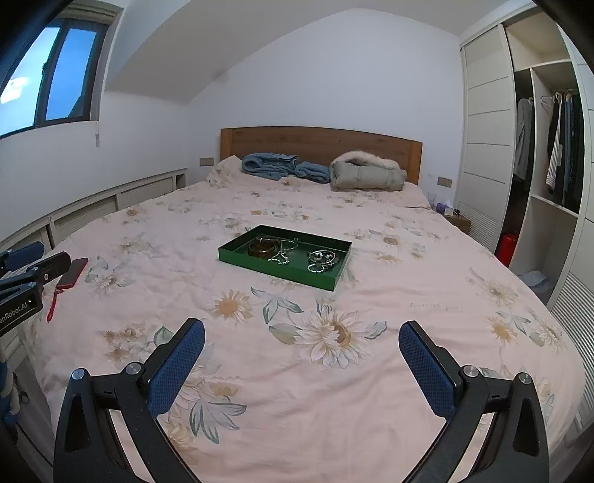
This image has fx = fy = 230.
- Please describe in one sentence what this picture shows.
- The picture shows a bedroom in which a green tray holding jewellery rests on a bed with a floral cover, with two gripper jaws in the foreground and an open wardrobe on the right.
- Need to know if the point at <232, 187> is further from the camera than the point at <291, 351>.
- Yes
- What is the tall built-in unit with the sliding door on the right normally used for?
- It is normally used for storing clothes and other belongings.
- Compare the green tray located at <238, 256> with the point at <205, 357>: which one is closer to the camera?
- The point at <205, 357>
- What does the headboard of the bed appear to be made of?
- Brown wood
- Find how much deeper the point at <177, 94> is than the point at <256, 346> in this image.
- About 1226 millimetres
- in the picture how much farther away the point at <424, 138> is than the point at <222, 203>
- About 587 millimetres
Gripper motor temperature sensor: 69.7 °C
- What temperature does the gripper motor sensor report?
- The gripper motor sensor reports a temperature of 69.7 °C.
